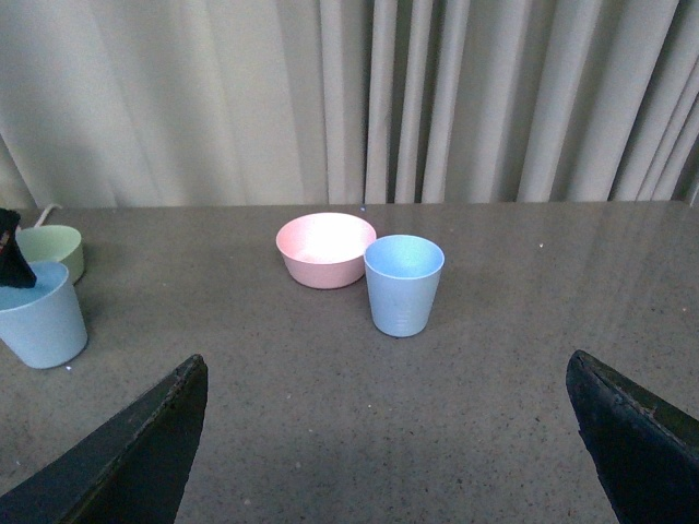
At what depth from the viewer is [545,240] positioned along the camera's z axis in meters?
0.600

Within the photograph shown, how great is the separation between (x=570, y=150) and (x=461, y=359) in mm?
444

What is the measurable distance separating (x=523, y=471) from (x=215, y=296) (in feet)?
1.175

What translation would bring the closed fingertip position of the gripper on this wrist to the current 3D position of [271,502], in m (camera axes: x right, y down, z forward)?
(-0.063, 0.143, 0.202)

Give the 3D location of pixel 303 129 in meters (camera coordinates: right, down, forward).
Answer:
(-0.069, -0.203, 0.639)

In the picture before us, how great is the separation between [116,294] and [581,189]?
69.2 centimetres

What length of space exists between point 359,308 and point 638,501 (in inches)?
15.91

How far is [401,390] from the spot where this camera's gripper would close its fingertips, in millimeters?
299

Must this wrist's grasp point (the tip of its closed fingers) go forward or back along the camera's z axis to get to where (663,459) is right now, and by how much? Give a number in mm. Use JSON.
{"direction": "back", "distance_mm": 28}

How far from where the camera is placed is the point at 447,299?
492mm

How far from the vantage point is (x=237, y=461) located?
0.330 meters

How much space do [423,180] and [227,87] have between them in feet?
1.063

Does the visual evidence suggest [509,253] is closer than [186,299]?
No

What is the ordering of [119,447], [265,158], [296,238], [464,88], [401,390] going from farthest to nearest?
[265,158]
[464,88]
[296,238]
[401,390]
[119,447]

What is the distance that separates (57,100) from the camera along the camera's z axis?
63.3 centimetres

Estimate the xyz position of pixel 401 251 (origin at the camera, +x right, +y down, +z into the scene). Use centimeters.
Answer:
(5.4, -1.6, 45.6)

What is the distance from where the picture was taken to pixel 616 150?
25.27 inches

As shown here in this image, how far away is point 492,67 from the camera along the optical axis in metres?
0.595

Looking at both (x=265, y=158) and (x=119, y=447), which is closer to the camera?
(x=119, y=447)

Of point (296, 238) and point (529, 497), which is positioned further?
point (296, 238)

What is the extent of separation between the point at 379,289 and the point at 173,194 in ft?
1.502

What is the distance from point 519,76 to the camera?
2.001 feet

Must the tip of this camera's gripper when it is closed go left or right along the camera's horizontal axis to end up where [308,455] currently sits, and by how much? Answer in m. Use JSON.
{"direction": "left", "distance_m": 0.040}

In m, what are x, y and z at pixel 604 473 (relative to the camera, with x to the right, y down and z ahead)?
(0.052, 0.042, 0.087)

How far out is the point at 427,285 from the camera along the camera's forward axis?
0.401 meters

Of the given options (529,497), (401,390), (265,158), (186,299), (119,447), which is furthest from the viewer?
(265,158)

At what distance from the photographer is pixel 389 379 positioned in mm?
394
